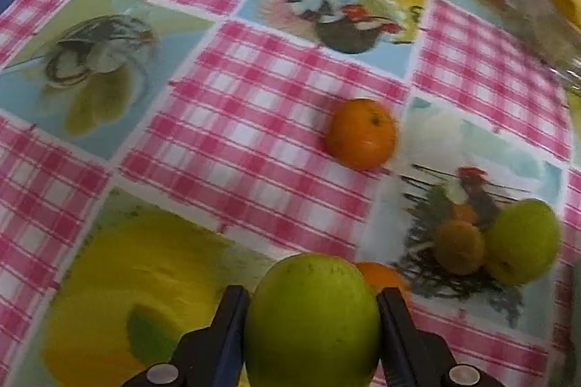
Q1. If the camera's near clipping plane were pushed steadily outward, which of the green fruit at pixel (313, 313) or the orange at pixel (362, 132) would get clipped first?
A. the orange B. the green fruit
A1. B.

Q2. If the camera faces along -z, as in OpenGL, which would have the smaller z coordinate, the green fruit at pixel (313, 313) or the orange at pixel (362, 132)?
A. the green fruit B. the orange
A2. B.

